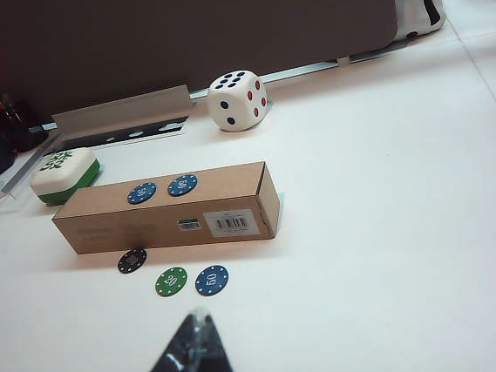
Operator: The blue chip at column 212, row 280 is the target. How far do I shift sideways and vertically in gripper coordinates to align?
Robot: It's 2.2 cm left and 25.9 cm down in the gripper's frame.
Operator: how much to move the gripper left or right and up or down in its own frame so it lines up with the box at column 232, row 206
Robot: In the gripper frame, pointing the fingers straight at the box at column 232, row 206 calls for a shift of 0.1 cm left and 19.4 cm down.
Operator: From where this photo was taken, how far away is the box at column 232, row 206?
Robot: That's 44.7 cm.
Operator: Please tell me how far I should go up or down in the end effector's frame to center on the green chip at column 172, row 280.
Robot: It's 27.7 cm down.
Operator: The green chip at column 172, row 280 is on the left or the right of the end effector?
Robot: Left.
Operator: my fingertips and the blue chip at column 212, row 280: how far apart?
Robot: Around 35.6 cm, I'd say.
